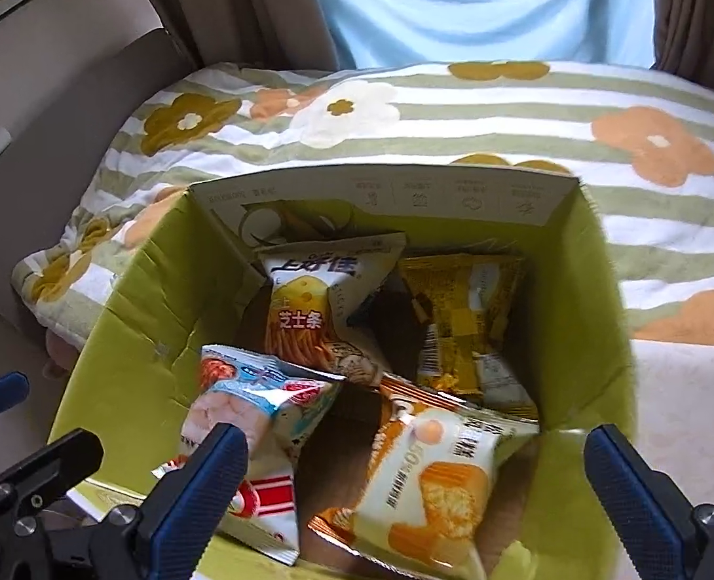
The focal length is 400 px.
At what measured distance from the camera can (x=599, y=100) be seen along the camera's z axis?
0.730m

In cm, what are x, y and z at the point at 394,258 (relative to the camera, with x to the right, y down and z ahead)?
(2.6, -2.2, 28.2)

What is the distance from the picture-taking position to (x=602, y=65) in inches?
31.57

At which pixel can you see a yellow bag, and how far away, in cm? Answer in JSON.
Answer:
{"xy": [464, 320], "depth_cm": 24.3}

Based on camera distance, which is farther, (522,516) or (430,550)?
(522,516)

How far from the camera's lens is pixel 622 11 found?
846 mm

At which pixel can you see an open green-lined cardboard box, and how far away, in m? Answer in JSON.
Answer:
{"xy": [136, 313], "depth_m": 0.275}

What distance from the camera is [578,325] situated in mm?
188

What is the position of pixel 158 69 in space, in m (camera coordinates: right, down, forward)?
(-0.715, -0.768, 1.127)

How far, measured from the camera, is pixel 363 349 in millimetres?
268

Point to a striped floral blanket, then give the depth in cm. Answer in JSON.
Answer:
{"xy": [674, 175], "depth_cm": 56.4}

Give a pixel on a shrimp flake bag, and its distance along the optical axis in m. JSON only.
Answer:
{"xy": [254, 425], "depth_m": 0.218}

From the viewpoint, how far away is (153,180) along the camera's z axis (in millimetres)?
884

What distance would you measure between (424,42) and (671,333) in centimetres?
124.1

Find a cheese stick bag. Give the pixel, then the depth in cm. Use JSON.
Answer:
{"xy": [313, 293], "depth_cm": 26.1}

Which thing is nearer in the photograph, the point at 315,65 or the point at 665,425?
the point at 665,425

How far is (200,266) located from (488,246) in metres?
0.238

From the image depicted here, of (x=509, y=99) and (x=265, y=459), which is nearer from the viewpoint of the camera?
(x=265, y=459)

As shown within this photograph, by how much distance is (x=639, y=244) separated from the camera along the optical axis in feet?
1.677

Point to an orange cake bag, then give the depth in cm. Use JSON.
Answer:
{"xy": [432, 490], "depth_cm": 18.2}

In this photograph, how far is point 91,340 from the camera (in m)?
0.236

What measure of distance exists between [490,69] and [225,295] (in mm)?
914

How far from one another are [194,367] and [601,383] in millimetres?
301
